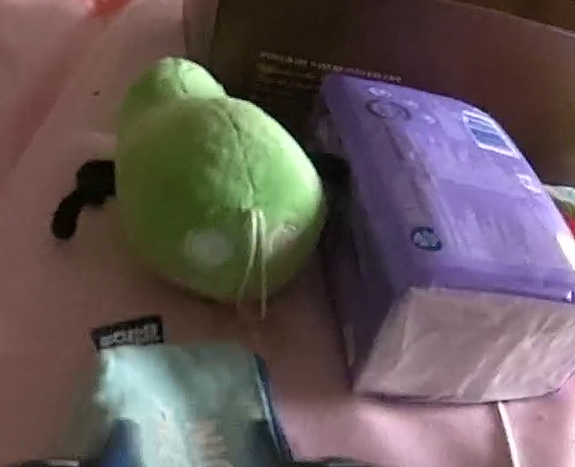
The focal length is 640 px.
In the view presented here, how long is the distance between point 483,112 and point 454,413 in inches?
6.51

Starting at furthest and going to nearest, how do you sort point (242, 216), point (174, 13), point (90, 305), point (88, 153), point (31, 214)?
1. point (174, 13)
2. point (88, 153)
3. point (31, 214)
4. point (90, 305)
5. point (242, 216)

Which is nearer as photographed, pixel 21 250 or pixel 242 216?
pixel 242 216

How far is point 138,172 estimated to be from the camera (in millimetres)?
233

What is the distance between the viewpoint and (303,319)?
10.25 inches

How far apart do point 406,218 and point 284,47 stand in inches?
5.23

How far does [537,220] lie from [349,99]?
0.105 m

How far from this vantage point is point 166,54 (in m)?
0.441

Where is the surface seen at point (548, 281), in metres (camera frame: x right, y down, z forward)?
(0.097, 0.016, 0.220)

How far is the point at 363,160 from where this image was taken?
263 mm

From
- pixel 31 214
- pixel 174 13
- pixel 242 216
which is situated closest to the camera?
pixel 242 216

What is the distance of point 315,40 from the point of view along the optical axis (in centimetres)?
31.4

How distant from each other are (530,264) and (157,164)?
5.59 inches

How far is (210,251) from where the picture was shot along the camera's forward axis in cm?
22.2

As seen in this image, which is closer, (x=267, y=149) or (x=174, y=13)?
(x=267, y=149)

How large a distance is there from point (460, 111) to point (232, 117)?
14.3 centimetres

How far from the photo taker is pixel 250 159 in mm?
222

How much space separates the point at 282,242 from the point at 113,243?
3.36 inches

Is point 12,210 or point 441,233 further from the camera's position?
point 12,210

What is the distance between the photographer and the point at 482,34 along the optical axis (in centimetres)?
31.8

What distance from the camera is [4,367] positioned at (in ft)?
0.698

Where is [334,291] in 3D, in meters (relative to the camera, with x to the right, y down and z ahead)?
(0.020, 0.024, 0.266)

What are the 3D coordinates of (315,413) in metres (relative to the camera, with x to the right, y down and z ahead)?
(0.011, 0.066, 0.228)
